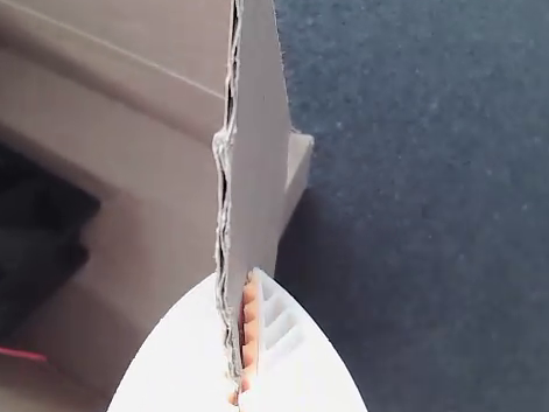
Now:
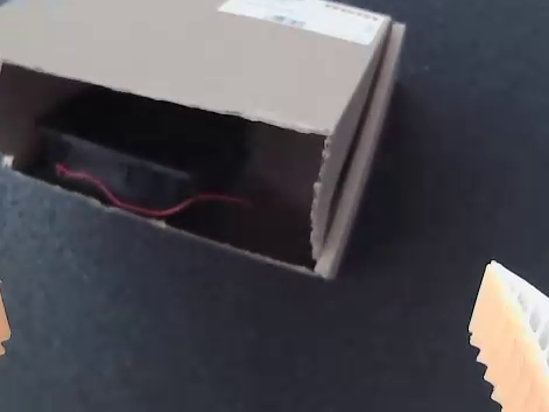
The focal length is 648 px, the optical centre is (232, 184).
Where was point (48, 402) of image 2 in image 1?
out of view
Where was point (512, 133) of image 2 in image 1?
[453, 223]
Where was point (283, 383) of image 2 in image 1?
out of view
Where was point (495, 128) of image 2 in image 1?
[430, 216]
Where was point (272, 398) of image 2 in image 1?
out of view
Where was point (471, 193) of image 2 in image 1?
[388, 305]
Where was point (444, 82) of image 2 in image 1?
[362, 148]
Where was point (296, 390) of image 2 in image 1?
out of view
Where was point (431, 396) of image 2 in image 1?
out of view
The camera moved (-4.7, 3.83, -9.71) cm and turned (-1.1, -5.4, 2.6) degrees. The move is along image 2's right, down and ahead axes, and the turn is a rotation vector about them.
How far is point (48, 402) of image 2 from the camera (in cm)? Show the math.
Same point in image 1: out of view, so can't triangulate
Depth by eye: about 38.5 cm
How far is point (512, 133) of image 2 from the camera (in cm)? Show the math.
Same point in image 1: (453, 223)
Lens distortion: too large to triangulate
Depth by eye: about 35.6 cm
